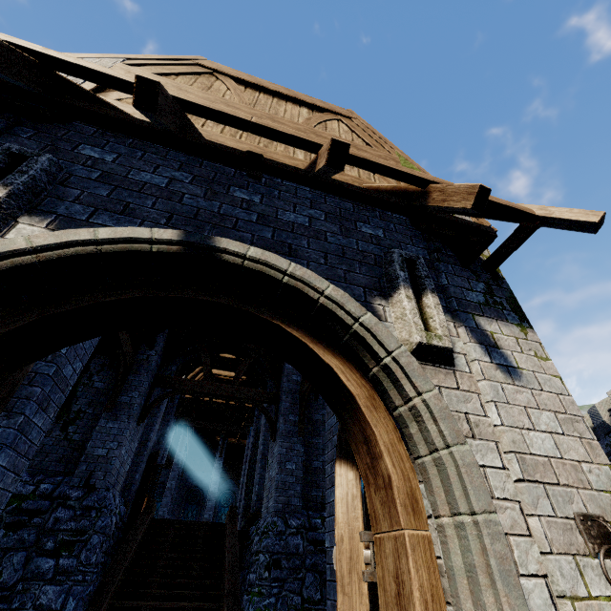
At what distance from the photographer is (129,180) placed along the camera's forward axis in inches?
114

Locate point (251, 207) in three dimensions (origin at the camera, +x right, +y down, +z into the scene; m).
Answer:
(-0.56, -1.02, 3.19)

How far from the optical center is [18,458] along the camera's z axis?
403cm

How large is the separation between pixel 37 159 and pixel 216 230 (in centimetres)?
152

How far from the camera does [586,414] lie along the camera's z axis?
80.1 feet

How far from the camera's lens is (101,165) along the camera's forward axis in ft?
9.58

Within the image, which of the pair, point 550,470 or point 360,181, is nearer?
point 550,470

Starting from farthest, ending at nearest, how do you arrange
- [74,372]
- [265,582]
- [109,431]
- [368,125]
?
[109,431] → [265,582] → [368,125] → [74,372]

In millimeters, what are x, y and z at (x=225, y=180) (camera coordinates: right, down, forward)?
(-878, -1372, 3365)

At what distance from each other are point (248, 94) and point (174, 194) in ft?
11.9

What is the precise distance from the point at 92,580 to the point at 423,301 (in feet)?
31.1

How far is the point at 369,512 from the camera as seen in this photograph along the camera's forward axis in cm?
210

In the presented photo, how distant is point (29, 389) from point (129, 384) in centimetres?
582

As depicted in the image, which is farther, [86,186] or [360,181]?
[360,181]

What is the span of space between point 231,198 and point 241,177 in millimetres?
471

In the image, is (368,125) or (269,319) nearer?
(269,319)

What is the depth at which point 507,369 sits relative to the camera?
268 cm

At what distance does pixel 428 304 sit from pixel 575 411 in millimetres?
1486

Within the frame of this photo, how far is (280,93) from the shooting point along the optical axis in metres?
5.71

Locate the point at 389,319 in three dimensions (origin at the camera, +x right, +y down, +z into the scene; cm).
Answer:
(74, 12, 272)

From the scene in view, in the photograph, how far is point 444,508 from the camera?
1729 mm

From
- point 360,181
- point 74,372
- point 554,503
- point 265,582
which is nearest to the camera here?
point 554,503

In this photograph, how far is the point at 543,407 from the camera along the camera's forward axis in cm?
252
